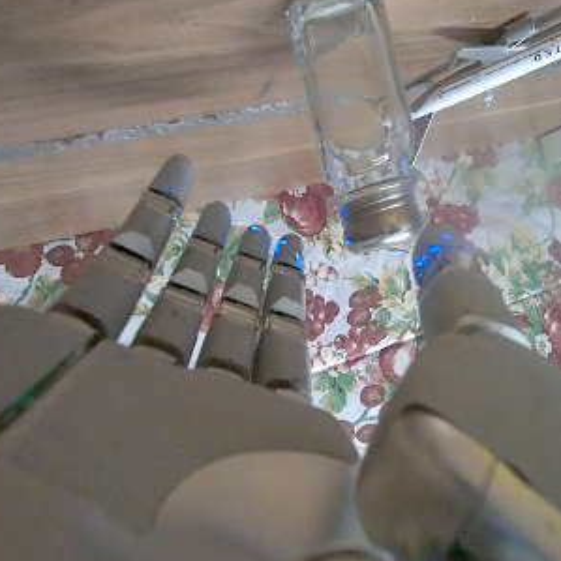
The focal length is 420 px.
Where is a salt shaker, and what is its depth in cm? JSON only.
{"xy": [353, 109], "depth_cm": 16.6}
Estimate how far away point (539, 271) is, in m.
0.638
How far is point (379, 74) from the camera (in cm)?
16.2
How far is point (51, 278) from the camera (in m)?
0.469
